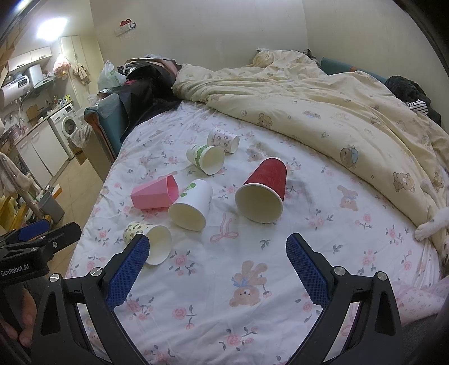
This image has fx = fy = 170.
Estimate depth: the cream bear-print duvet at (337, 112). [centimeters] 43.9 cm
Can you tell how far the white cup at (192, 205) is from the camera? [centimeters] 27.6 cm
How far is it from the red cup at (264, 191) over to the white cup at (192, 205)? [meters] 0.116 m
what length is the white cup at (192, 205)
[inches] 3.7 in
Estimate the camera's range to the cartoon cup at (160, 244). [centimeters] 27.8 cm
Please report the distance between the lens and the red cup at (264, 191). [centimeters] 26.3 cm
